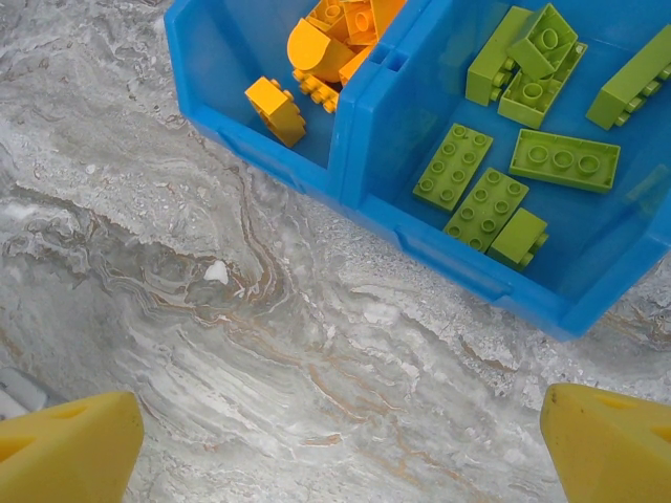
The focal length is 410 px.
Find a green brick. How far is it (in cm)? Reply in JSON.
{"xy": [453, 167], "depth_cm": 29.4}
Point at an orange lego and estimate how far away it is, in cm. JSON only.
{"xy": [274, 104], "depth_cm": 29.8}
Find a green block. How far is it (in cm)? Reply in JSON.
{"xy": [577, 162], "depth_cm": 27.6}
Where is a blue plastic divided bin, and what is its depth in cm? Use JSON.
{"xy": [360, 161], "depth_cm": 23.0}
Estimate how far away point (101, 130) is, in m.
0.399
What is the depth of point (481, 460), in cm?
24.8
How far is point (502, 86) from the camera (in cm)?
30.4
